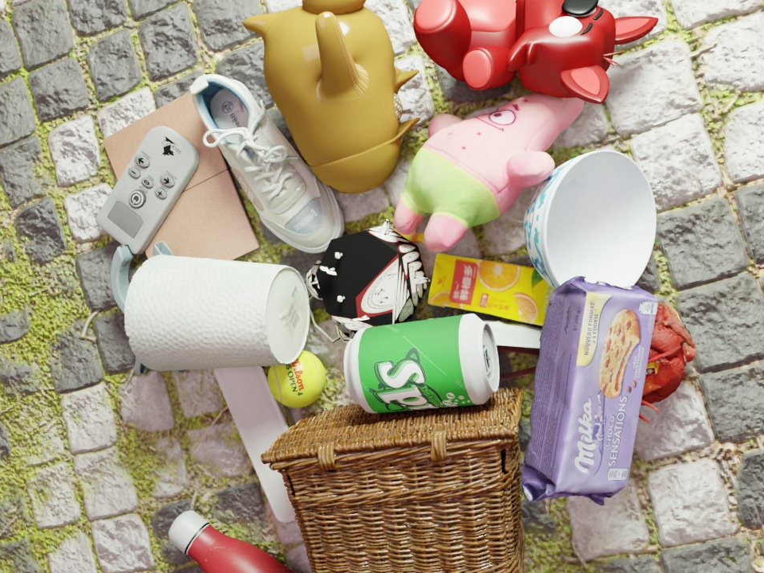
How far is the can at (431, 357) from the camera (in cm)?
72.5
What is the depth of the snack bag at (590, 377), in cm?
65.1
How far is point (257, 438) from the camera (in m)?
0.839
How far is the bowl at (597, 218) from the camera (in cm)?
70.9
